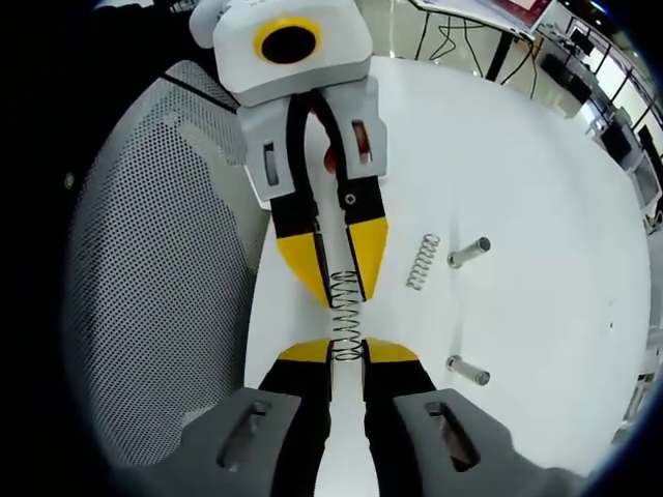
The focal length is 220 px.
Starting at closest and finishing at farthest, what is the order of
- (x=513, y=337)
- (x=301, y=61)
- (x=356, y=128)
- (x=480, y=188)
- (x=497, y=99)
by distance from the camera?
(x=301, y=61)
(x=356, y=128)
(x=513, y=337)
(x=480, y=188)
(x=497, y=99)

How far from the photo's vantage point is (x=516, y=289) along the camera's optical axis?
0.177 metres

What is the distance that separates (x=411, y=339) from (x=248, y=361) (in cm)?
15.6

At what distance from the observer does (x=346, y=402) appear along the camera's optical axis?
0.162 meters

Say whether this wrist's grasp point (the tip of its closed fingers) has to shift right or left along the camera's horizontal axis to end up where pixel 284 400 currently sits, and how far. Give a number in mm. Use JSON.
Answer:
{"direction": "left", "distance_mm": 21}

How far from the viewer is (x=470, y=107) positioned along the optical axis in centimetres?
25.6

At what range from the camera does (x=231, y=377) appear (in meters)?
0.193

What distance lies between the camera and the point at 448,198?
0.212 m

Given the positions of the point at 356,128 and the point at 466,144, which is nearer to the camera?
the point at 356,128

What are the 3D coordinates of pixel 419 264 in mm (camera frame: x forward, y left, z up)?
(194, -73, -17)

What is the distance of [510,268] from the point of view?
0.184 m

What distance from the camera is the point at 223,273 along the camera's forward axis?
7.85 inches

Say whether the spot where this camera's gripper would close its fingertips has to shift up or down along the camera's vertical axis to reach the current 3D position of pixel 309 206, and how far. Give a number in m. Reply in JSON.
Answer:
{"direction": "up", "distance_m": 0.083}

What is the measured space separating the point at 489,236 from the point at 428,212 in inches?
2.96

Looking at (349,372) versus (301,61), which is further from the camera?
(349,372)

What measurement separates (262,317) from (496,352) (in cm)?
23.7

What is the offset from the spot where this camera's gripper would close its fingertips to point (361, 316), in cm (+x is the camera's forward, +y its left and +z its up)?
(6.0, -1.4, 0.0)

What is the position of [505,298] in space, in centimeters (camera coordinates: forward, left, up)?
(17.6, -17.0, -5.5)

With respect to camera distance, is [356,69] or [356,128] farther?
[356,128]

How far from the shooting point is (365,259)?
0.115 m

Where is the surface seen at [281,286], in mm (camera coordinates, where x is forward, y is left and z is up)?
(199, 55, -38)

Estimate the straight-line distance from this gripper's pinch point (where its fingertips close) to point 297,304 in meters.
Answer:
0.080

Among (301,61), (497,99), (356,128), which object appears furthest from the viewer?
(497,99)

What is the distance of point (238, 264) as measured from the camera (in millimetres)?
218

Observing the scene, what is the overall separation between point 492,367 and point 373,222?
0.646ft

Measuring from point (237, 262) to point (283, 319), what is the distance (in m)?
0.081

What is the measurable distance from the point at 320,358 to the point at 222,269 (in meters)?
0.159
